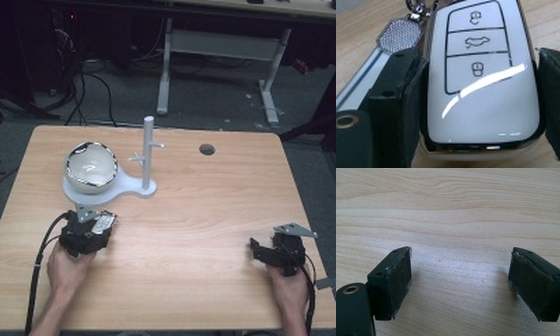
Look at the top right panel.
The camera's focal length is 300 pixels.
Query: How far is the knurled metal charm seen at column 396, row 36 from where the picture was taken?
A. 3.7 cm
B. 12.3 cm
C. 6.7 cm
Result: B
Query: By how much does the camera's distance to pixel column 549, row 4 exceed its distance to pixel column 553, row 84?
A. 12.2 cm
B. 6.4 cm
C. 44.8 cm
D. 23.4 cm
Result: B
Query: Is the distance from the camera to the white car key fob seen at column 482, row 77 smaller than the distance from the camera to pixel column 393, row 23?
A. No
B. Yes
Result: B
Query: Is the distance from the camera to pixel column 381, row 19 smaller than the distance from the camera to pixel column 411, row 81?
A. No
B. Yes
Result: A
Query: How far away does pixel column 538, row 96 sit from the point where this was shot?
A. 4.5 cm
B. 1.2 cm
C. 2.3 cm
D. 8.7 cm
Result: D
